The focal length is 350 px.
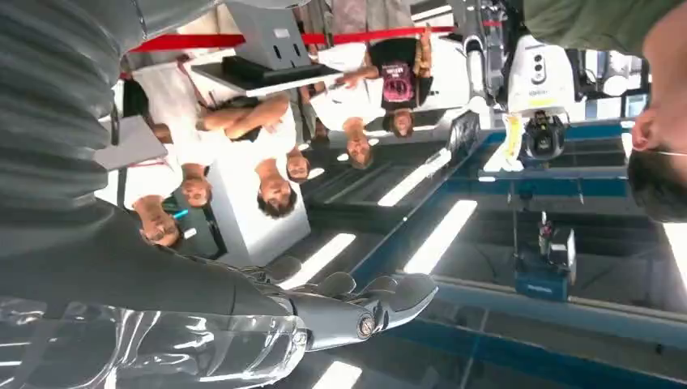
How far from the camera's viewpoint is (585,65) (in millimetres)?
1615

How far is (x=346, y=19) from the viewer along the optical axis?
2.247 metres

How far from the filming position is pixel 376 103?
2527 mm

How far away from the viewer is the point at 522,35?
1638 mm
